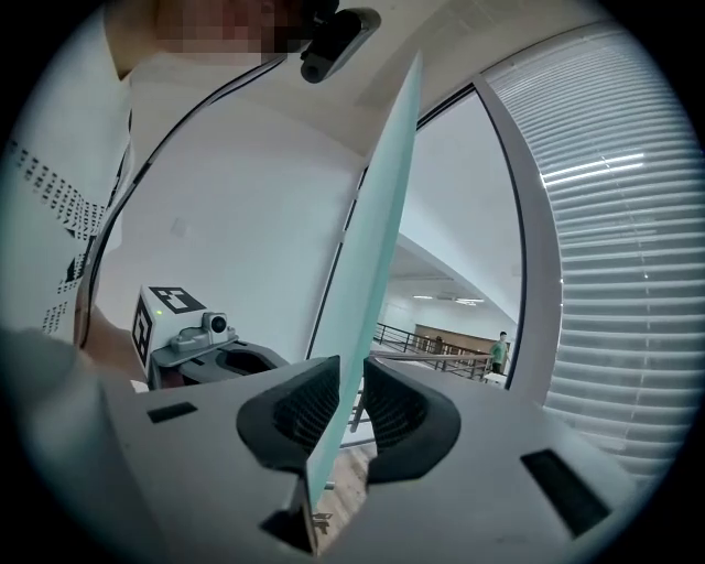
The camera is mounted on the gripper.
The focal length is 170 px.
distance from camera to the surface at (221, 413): 4 centimetres
